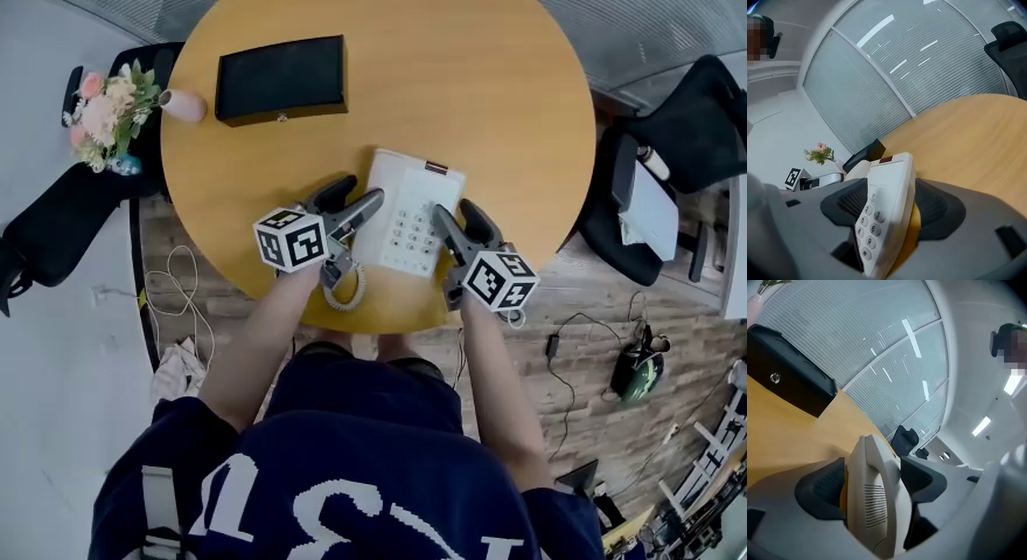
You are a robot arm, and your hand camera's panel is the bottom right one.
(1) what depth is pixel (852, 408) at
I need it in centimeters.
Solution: 47.2
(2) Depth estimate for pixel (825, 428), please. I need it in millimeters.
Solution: 161
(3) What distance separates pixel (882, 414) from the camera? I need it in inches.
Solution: 43.8
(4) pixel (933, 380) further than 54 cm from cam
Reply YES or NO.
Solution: YES
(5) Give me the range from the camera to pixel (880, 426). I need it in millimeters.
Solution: 1249
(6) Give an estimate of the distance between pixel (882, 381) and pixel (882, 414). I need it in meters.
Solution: 0.441
